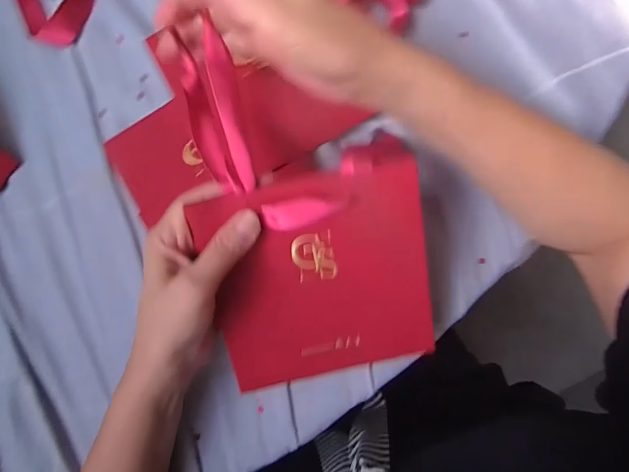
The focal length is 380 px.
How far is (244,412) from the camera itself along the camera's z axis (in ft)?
0.972

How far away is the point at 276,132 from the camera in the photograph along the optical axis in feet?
0.971

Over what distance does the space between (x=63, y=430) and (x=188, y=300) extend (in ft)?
0.624

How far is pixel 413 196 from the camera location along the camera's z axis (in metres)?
0.224

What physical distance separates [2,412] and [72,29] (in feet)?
1.053

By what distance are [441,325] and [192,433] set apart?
20.8cm

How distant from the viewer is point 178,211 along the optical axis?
231 millimetres

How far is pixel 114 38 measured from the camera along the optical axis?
0.334m

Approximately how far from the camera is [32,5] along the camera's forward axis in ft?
1.096

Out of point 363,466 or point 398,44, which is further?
point 363,466

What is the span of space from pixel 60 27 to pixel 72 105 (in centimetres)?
6.8

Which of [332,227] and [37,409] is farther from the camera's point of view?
[37,409]

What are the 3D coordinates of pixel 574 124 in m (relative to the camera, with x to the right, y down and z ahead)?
(0.203, -0.087, 0.300)

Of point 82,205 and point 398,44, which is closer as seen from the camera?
point 398,44

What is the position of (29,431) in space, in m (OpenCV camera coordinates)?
(-0.222, 0.152, 0.300)

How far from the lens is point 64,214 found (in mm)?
319

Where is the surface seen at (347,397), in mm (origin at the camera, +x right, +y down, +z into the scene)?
(25, 123, 294)

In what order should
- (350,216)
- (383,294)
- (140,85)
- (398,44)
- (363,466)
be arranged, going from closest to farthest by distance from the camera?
(398,44) → (350,216) → (383,294) → (363,466) → (140,85)

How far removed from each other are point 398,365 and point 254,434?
4.83 inches

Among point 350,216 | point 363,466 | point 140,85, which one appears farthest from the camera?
point 140,85

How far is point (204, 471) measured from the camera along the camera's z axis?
0.294 metres

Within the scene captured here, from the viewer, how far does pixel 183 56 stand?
235 mm

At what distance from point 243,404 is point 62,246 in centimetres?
19.5
